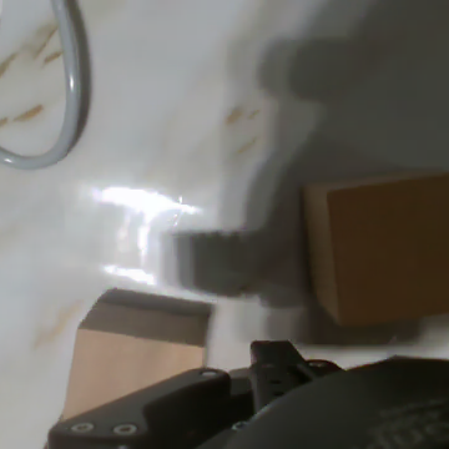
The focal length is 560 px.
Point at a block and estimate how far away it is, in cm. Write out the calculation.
Location: (387, 223)
Edge pixels: (384, 178), (398, 319)
Size in pixels = sqrt((398 - 384)**2 + (319 - 178)**2) = 142 px
Real size ~ 6.2 cm
Distance = focal length * real size / size in pixels = 560 * 6.2 / 142 = 24.5 cm
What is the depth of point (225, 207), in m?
0.302
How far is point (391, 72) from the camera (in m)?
0.291
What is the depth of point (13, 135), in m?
0.301
